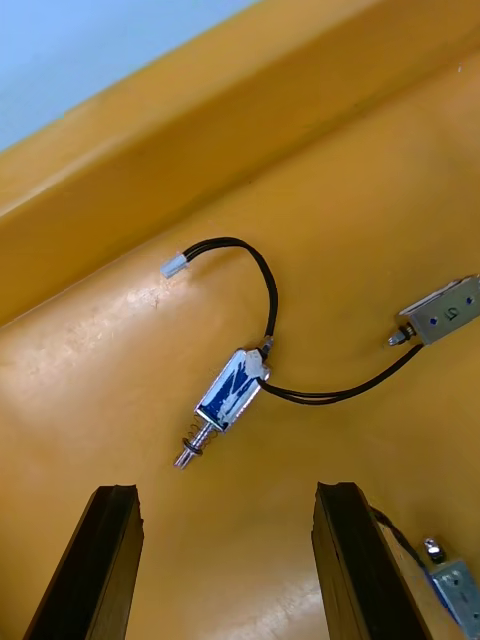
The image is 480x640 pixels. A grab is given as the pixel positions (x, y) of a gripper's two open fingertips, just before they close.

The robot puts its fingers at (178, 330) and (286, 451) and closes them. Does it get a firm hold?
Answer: Yes

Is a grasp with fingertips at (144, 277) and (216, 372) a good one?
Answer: No

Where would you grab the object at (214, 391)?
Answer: [[188, 359], [257, 437]]

